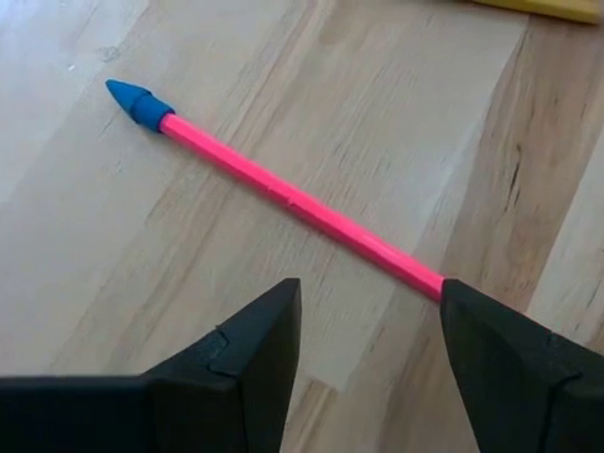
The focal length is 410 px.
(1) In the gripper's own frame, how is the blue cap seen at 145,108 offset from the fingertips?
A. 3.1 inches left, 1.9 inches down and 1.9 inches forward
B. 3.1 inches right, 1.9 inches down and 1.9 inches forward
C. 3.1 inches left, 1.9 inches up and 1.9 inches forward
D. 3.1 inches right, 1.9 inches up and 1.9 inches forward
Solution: C
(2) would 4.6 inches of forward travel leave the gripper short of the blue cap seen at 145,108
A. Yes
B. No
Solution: B
